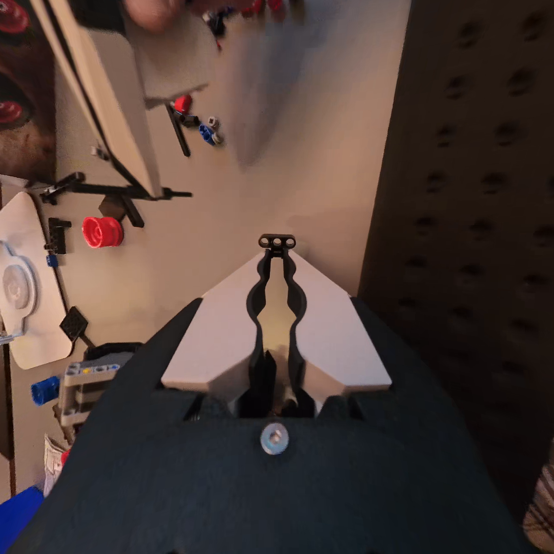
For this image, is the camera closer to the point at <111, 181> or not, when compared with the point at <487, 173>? nope
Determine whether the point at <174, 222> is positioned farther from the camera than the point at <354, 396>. yep
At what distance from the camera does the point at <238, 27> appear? 17.4 cm or so.
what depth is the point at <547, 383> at Looks like 10.8 cm.
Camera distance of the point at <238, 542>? It's about 3.7 cm away.
